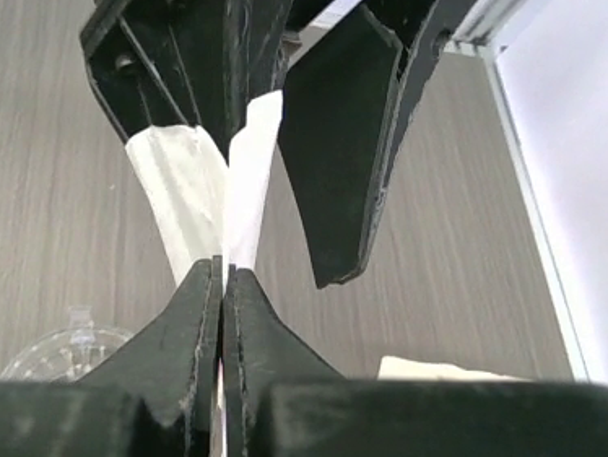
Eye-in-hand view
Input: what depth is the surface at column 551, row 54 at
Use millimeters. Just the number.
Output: 810
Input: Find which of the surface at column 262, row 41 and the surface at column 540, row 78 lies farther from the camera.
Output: surface at column 540, row 78
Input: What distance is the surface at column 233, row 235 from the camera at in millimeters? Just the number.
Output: 153
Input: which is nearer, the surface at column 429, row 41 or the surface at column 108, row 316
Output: surface at column 429, row 41
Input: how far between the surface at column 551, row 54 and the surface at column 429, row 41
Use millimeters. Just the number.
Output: 693
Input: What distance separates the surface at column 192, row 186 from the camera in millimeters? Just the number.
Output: 169
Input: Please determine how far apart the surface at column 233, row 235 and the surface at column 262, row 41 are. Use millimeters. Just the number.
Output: 46
